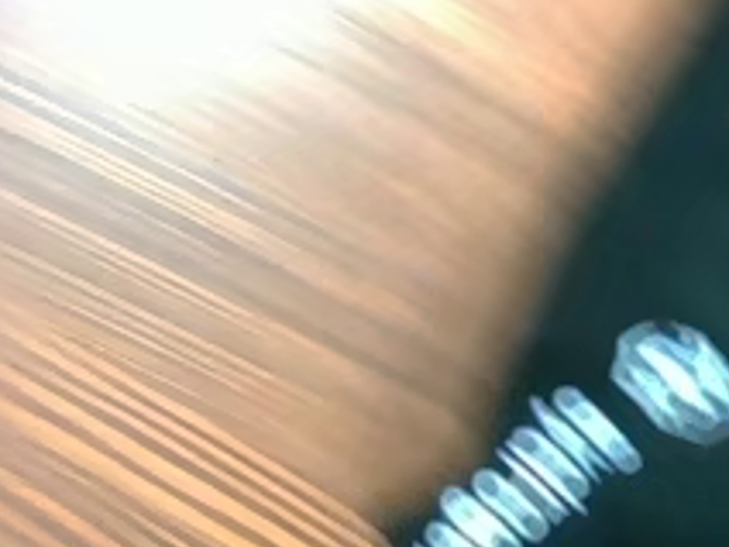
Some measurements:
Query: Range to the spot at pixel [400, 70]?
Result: approximately 30.2 centimetres
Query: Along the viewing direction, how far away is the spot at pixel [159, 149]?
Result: approximately 31.6 centimetres
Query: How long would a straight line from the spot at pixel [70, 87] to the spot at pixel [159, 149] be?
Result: approximately 3.0 centimetres
